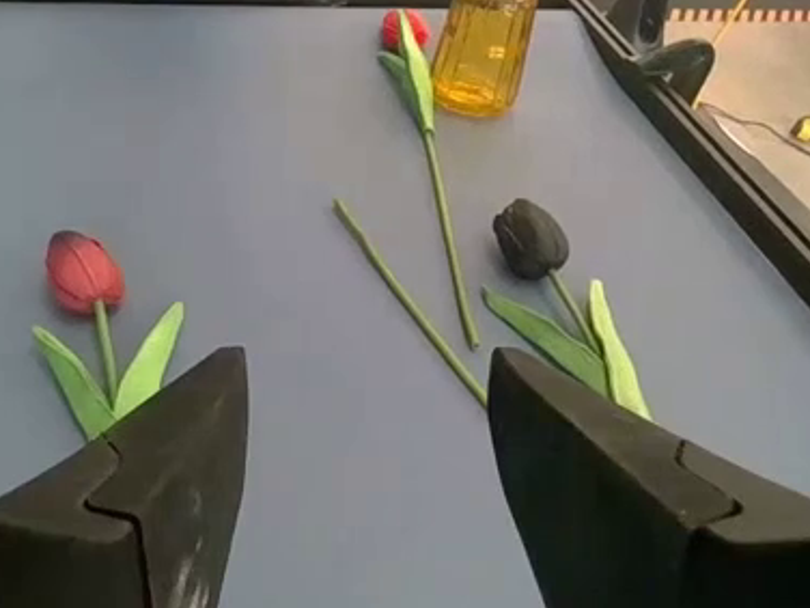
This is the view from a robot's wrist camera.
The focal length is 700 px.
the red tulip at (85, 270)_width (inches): 1.3
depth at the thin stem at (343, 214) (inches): 16.6
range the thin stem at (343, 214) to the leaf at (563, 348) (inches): 5.8
